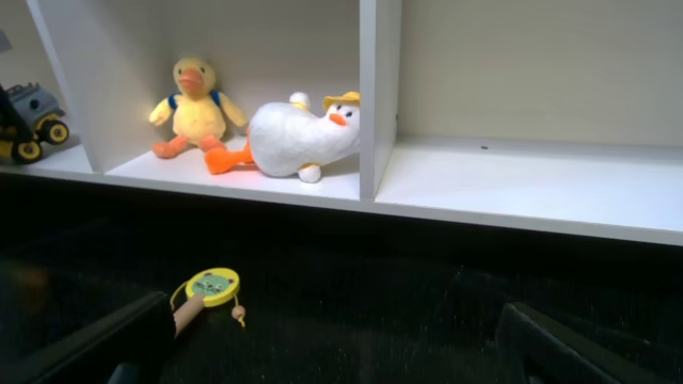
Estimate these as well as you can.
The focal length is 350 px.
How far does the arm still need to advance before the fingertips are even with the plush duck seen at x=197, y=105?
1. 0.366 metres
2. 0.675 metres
1.
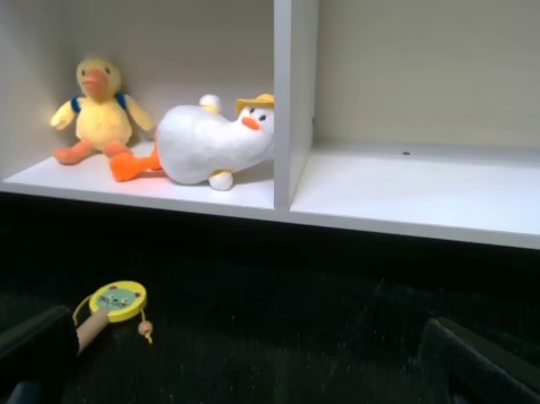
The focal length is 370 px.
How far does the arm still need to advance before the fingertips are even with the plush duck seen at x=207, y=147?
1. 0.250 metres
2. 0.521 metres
1.
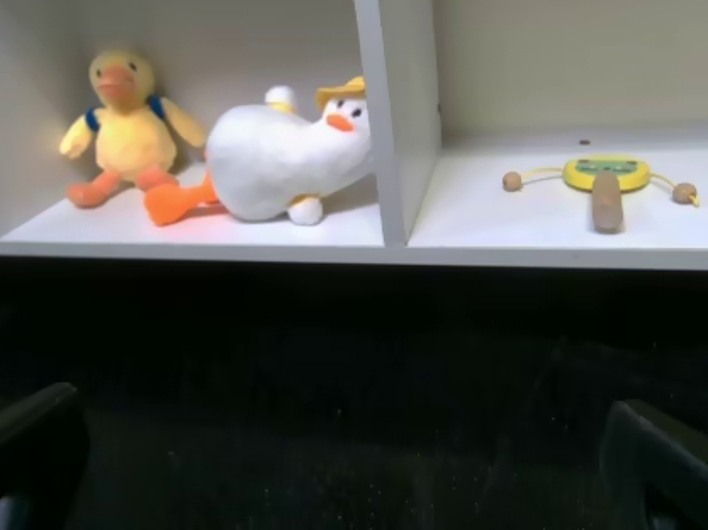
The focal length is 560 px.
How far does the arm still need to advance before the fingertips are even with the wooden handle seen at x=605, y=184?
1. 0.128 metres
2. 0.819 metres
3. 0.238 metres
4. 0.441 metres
3.
